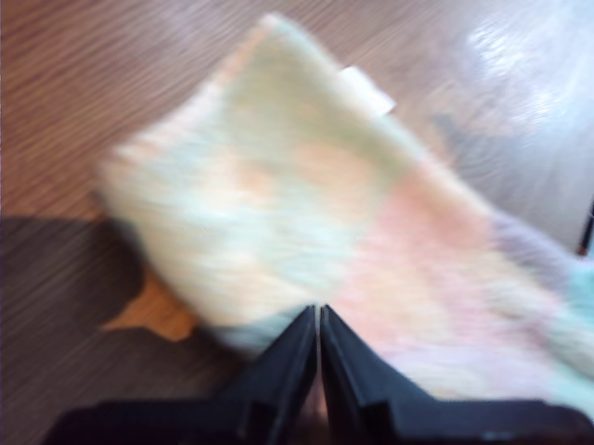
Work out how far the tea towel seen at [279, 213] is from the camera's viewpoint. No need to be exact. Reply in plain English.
15 cm or so.

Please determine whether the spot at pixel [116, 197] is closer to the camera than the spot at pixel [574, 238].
yes

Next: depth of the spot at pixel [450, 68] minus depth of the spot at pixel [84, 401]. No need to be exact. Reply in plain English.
by 15 cm

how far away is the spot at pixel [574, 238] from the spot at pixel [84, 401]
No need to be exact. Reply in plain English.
They're about 27 cm apart.

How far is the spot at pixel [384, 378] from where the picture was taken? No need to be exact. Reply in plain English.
9 cm, roughly.

